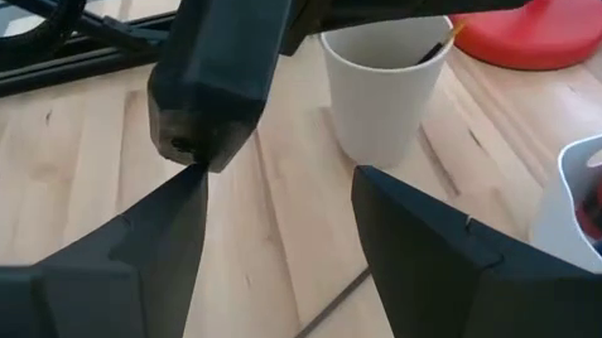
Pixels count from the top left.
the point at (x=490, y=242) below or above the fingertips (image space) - Below.
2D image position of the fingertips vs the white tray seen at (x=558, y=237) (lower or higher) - Higher.
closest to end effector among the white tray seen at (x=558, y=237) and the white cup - The white cup.
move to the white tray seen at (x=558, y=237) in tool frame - Right: 18.2 cm / down: 9.6 cm / forward: 11.5 cm.
